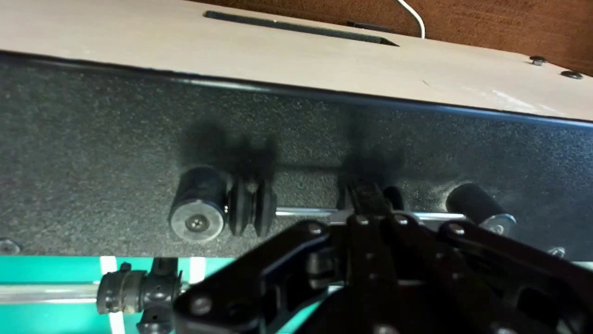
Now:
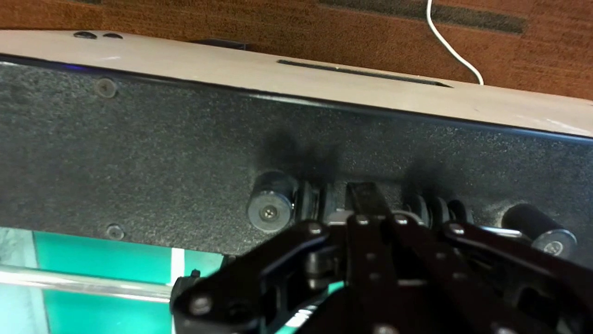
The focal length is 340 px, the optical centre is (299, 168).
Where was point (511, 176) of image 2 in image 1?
[458, 158]
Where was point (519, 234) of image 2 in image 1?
[463, 217]
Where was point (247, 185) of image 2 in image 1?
[170, 184]
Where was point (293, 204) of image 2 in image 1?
[226, 207]
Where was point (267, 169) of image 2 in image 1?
[194, 165]
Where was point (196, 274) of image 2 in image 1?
[126, 268]
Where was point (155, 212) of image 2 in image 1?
[56, 222]
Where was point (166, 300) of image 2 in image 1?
[93, 300]
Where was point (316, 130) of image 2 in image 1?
[249, 118]
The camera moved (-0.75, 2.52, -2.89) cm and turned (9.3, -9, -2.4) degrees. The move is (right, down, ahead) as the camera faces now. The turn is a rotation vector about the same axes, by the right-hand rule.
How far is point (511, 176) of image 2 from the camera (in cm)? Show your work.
Same point in image 1: (458, 158)
Lens distortion: small
Without the rotation = (458, 158) rotated by (-9.3, 9, 2.4) degrees = (530, 224)
Disparity in y = 224 − 176 = 48 px
Pixels from centre = 224 − 168 = 56 px
Depth = (focal length × move down − pixels from centre × move ahead) ÷ disparity = (340 × 2.52 − 56 × (-2.89)) ÷ 48 = (856.8 − (-161.84)) ÷ 48 = 1018.64 ÷ 48 = 21.2 cm
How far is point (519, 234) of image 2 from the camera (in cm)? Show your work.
Same point in image 1: (463, 217)
Lens distortion: small
Without the rotation = (463, 217) rotated by (-9.3, 9, 2.4) degrees = (540, 292)
Disparity in y = 292 − 234 = 58 px
Pixels from centre = 292 − 168 = 124 px
Depth = (focal length × move down − pixels from centre × move ahead) ÷ disparity = (340 × 2.52 − 124 × (-2.89)) ÷ 58 = (856.8 − (-358.36)) ÷ 58 = 1215.16 ÷ 58 = 21.0 cm
